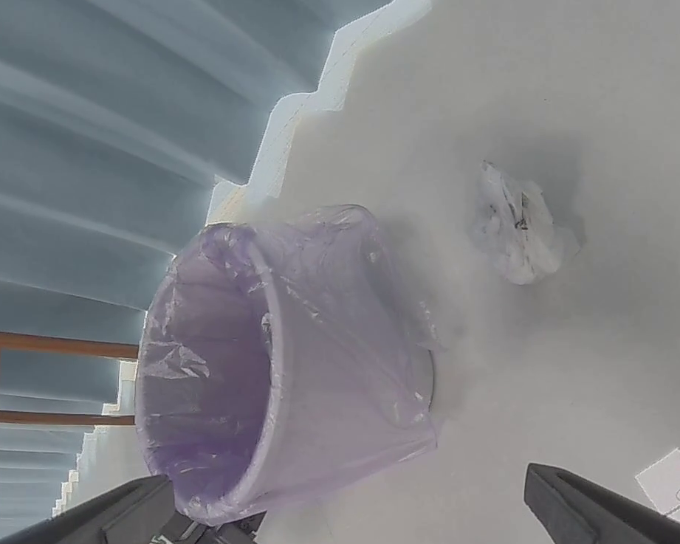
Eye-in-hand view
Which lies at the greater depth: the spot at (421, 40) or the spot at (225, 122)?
the spot at (225, 122)

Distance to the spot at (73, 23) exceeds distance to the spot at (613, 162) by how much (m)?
0.118 m

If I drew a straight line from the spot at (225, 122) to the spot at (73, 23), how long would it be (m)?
0.302 m

